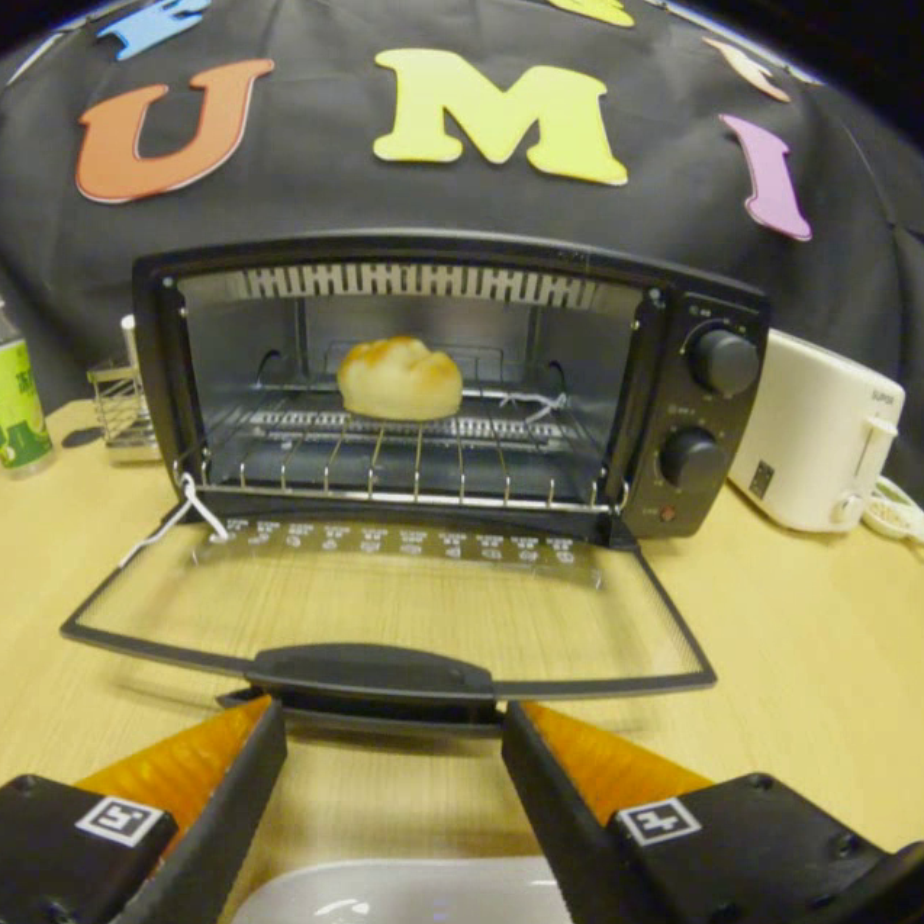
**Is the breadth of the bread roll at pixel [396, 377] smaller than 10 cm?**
Yes.

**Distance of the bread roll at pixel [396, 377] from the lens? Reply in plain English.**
23.9 cm or so.

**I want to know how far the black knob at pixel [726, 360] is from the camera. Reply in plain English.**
It's about 17.6 cm away.

